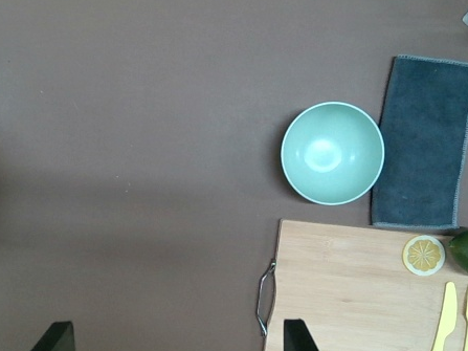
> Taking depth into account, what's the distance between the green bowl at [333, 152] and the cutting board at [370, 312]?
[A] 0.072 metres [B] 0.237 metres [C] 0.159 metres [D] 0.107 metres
[B] 0.237 metres
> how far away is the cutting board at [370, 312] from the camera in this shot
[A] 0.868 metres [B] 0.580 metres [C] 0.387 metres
[B] 0.580 metres
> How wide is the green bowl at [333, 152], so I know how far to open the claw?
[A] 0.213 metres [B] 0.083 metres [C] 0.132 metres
[C] 0.132 metres
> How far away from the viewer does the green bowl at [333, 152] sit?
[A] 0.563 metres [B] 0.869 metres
[A] 0.563 metres
